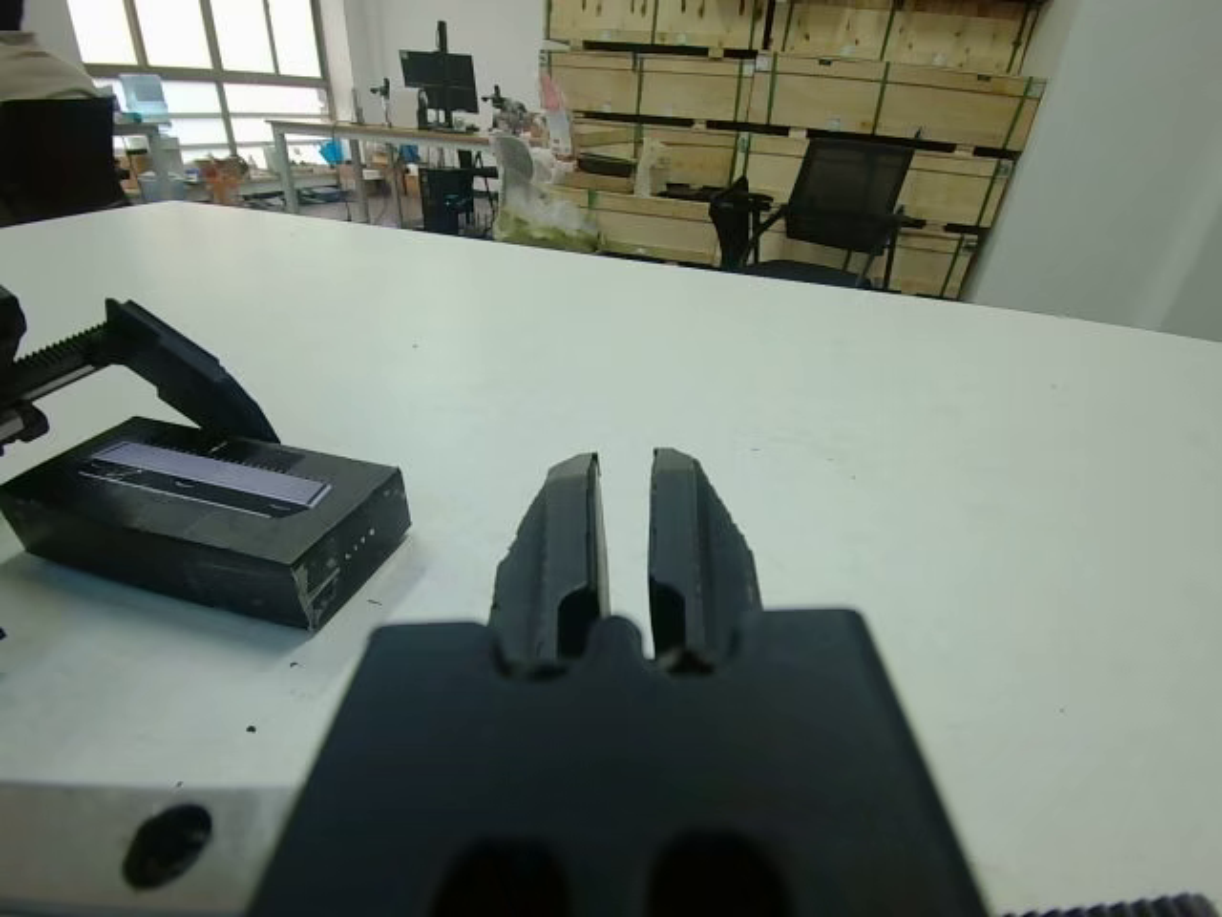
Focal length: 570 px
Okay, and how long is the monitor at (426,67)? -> 1.4 ft
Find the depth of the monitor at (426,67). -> 10.7 ft
